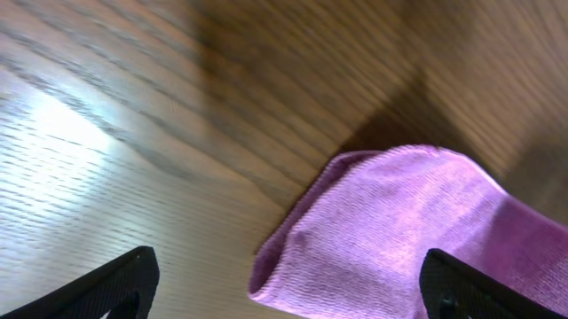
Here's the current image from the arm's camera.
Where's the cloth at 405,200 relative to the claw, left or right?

Right.

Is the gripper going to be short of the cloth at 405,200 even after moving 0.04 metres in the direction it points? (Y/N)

Y.

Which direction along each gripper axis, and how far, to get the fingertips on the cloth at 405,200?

0.082 metres to the right; 0.040 metres down; 0.094 metres forward.

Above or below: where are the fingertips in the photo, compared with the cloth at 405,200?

Below.

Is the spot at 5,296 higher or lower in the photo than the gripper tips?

Lower.

